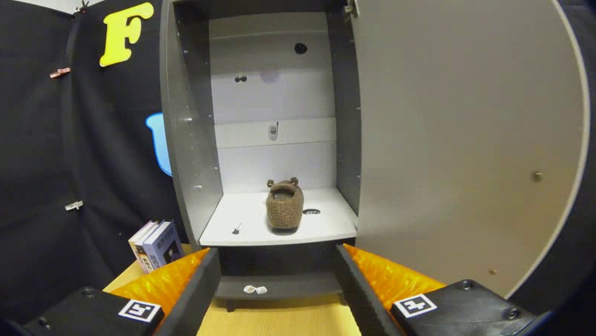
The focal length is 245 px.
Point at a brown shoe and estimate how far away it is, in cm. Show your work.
Pixel: (285, 205)
Opposite edges: (266, 204), (303, 204)
Size in the image = 303 - 266 = 37 px
Physical size ~ 7.6 cm
Distance = focal length * physical size / size in the image = 245 * 7.6 / 37 = 50.3 cm
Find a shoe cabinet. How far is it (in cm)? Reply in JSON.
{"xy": [186, 115], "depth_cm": 45.2}
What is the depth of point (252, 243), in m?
0.44
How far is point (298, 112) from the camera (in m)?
0.68
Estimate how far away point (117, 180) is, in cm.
80.5
